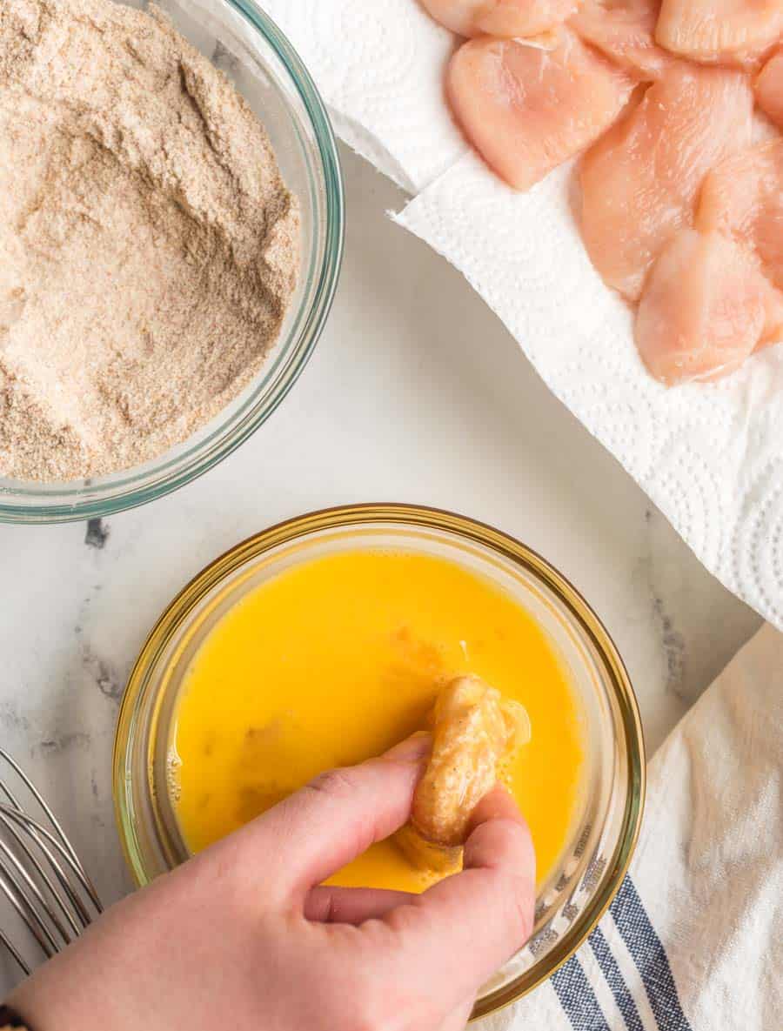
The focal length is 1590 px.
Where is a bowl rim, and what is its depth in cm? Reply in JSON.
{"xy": [471, 535], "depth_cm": 47.2}
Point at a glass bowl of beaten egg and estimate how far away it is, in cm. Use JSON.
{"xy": [373, 681], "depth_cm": 46.4}
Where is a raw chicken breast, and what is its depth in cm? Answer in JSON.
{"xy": [659, 167], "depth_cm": 48.5}
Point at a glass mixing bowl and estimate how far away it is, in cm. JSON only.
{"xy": [505, 570], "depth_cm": 47.7}
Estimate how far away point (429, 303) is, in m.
0.506
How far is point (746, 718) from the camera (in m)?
0.493
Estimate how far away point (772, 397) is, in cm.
48.5
